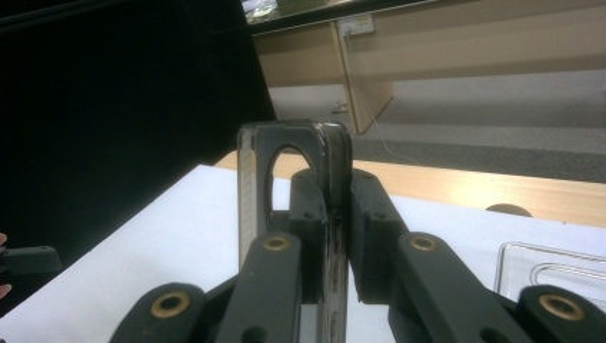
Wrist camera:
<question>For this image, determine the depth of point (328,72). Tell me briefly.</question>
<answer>Point (328,72) sits about 180 centimeters away.</answer>
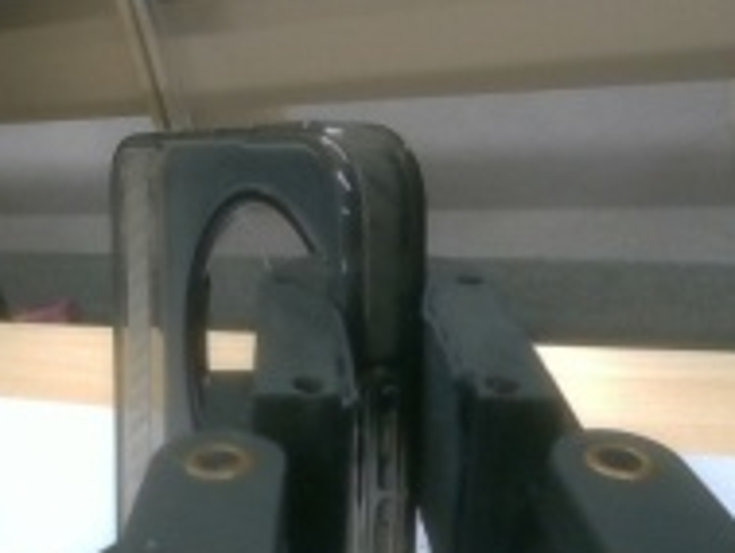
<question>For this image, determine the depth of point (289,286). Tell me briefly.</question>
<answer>Point (289,286) sits about 10 centimeters away.</answer>
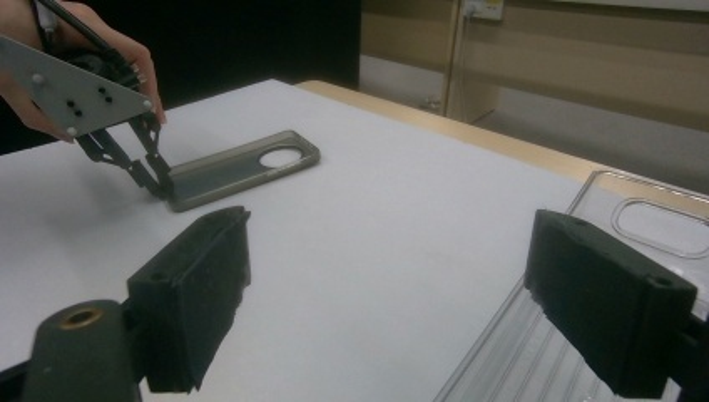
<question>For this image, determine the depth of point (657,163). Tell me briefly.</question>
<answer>Point (657,163) sits about 172 centimeters away.</answer>
